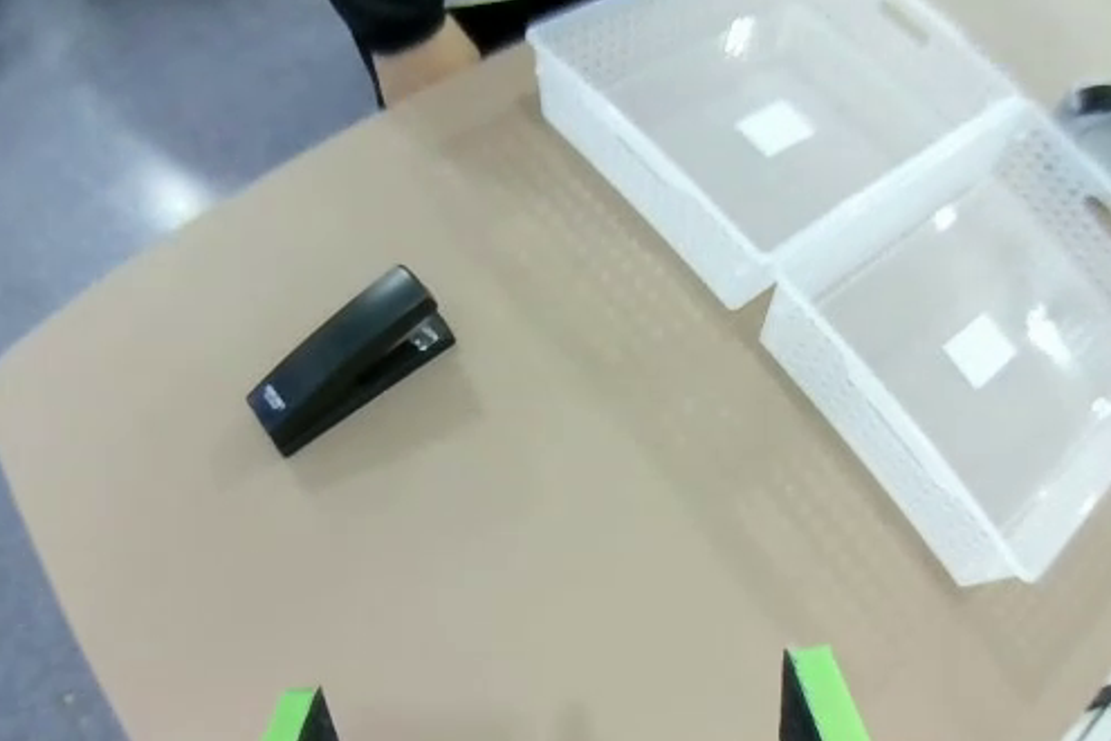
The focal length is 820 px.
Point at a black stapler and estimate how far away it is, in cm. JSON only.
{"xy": [389, 331], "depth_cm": 41.6}
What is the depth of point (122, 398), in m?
0.461
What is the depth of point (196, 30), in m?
1.809
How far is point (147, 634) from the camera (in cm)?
41.3
